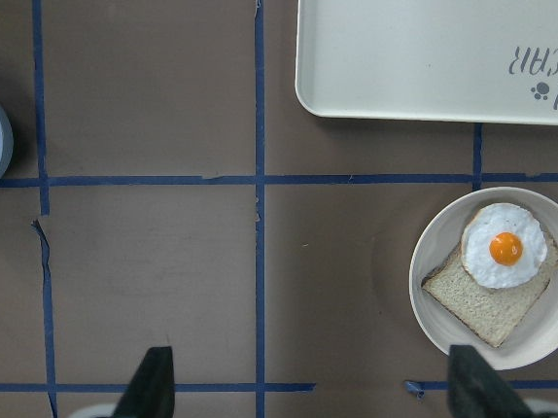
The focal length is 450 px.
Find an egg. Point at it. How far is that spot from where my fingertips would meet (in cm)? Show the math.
Where the fingertips would meet: pixel (306, 357), depth: about 16.0 cm
Egg: pixel (504, 242), depth: about 47.5 cm
Ahead = object depth - fingertip depth = 47.5 - 16.0 = 31.5 cm
Right of the fingertips: about 23.2 cm
Down from the fingertips: about -0.9 cm
Distance = sqrt(ahead^2 + right^2 + down^2) = sqrt(31.5^2 + 23.2^2 + (-0.9)^2) = 39.1 cm
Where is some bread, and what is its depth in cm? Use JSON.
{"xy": [490, 311], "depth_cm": 49.2}
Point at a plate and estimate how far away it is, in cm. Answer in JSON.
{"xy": [553, 318], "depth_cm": 49.9}
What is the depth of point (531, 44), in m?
0.49
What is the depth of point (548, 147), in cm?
50.0
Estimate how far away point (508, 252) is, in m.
0.47
